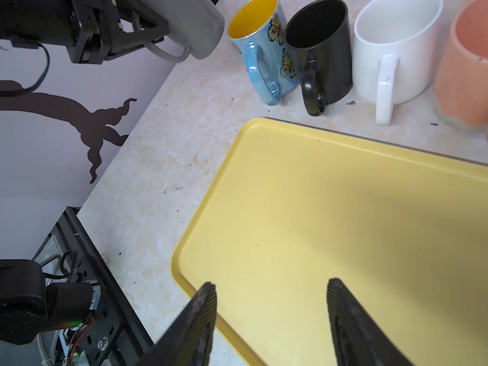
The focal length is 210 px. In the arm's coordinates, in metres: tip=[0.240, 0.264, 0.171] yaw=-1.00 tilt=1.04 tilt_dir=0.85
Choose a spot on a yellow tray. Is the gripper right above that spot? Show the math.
Yellow tray: pixel (398, 206)
Where the gripper would land: (331, 293)
Error right in the picture ≈ 0.085 m
Error up in the picture ≈ 0.076 m
Picture right, in the arm's axes = (cos(yaw), sin(yaw)) = (cos(-1.00), sin(-1.00)) = (0.540, -0.841)
Picture up, in the arm's axes = (-sin(yaw), cos(yaw)) = (0.841, 0.540)
Move = error right × picture right + error up × picture up = 0.085 × (0.540, -0.841) + 0.076 × (0.841, 0.540) = (0.110, -0.030) m
Target = tip + move = (0.240, 0.264) + (0.110, -0.030) = (0.350, 0.234) m
Length of the move = √(0.110² + (-0.030)²) = 0.114 m
Lined up (within 0.02 m)? 0.114 ≥ 0.02, so no
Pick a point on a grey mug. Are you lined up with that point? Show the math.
Grey mug: pixel (201, 25)
Where the gripper would land: (331, 293)
Error right in the picture ≈ -0.100 m
Error up in the picture ≈ 0.303 m
Picture right, in the arm's axes = (cos(yaw), sin(yaw)) = (cos(-1.00), sin(-1.00)) = (0.540, -0.841)
Picture up, in the arm's axes = (-sin(yaw), cos(yaw)) = (0.841, 0.540)
Move = error right × picture right + error up × picture up = -0.100 × (0.540, -0.841) + 0.303 × (0.841, 0.540) = (0.201, 0.248) m
Target = tip + move = (0.240, 0.264) + (0.201, 0.248) = (0.441, 0.512) m
Length of the move = √(0.201² + 0.248²) = 0.319 m
Lined up (within 0.02 m)? 0.319 ≥ 0.02, so no
